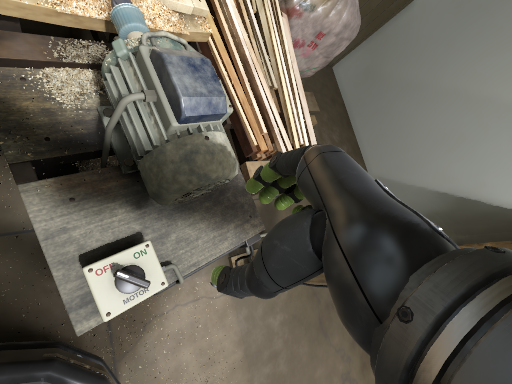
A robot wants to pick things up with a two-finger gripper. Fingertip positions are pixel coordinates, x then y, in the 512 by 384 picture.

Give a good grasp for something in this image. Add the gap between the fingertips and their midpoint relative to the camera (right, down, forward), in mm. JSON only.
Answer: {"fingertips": [[83, 298], [160, 260]], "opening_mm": 90, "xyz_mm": [-163, 108, 291]}

